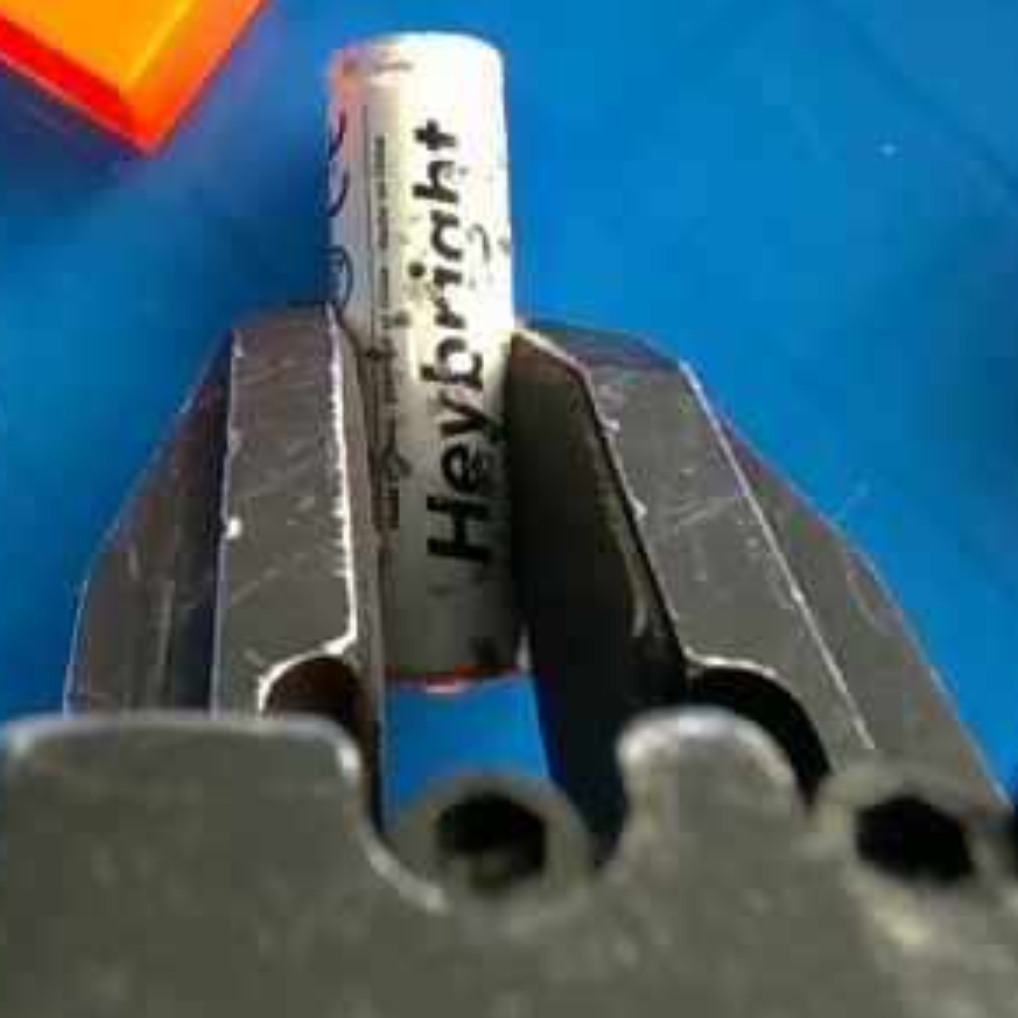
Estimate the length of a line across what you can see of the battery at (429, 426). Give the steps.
Physical size ~ 4.7 cm
Opposite edges: (412, 33), (440, 679)
Apparent size = sqrt((440 - 412)**2 + (679 - 33)**2) = 647 px
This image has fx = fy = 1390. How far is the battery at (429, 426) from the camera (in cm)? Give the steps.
Distance = focal length * physical size / apparent size = 1390 * 4.7 / 647 = 10.1 cm
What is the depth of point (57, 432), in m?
0.116
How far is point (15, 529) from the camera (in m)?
0.114
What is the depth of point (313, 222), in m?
0.119
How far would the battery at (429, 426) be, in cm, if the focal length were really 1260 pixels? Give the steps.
Distance = focal length * physical size / apparent size = 1260 * 4.7 / 647 = 9.2 cm
